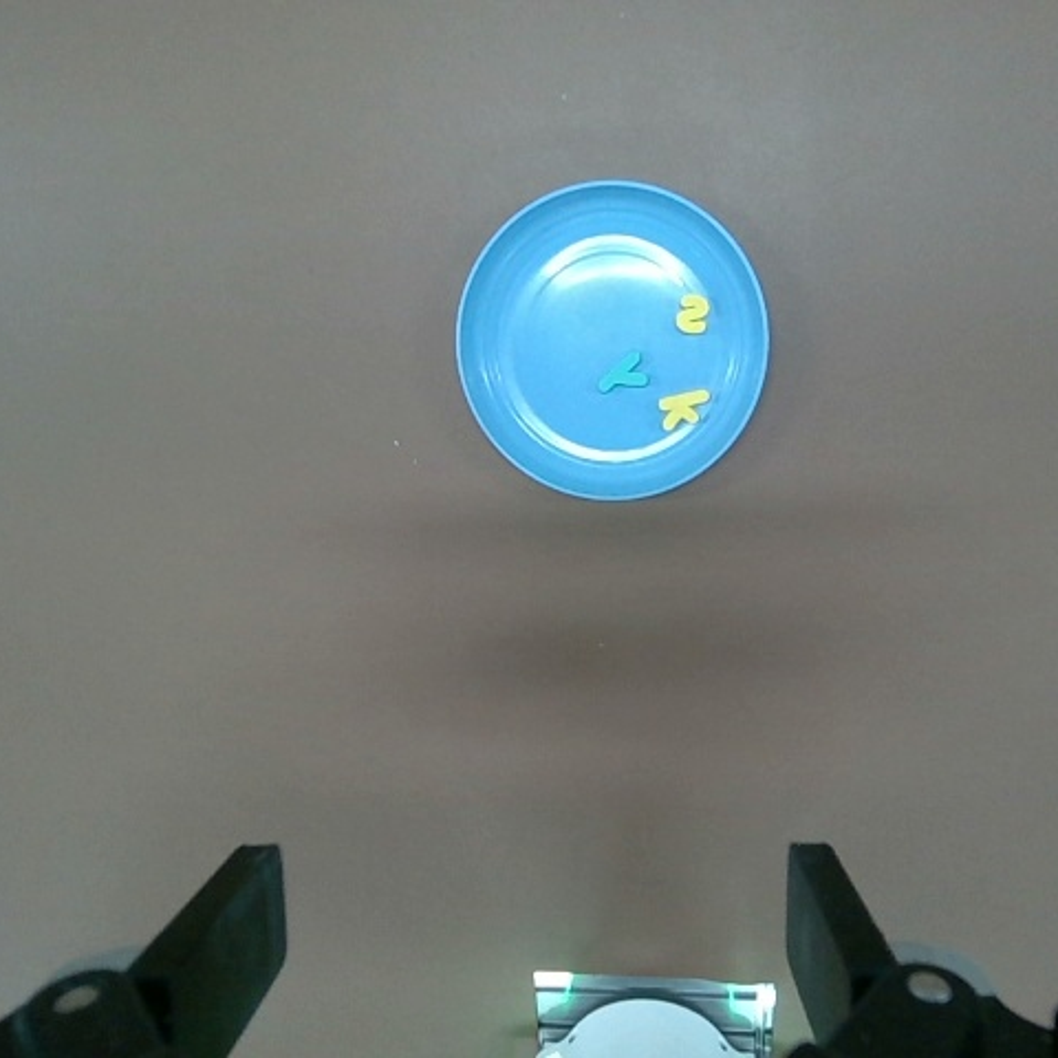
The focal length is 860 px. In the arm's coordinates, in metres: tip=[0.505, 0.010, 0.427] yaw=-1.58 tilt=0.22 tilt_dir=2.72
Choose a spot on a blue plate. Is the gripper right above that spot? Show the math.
Blue plate: pixel (541, 375)
Where the gripper would land: (634, 447)
Offset right in the picture ≈ -0.061 m
Offset up in the picture ≈ 0.047 m
Picture right, in the arm's axes = (cos(yaw), sin(yaw)) = (cos(-1.58), sin(-1.58)) = (-0.009, -1.000)
Picture up, in the arm's axes = (-sin(yaw), cos(yaw)) = (1.000, -0.009)
Move = offset right × picture right + offset up × picture up = -0.061 × (-0.009, -1.000) + 0.047 × (1.000, -0.009) = (0.048, 0.061) m
Goal = tip + move = (0.505, 0.010) + (0.048, 0.061) = (0.553, 0.071) m
Length of the move = √(0.048² + 0.061²) = 0.078 m
Lined up (within 0.02 m)? 0.078 ≥ 0.02, so no
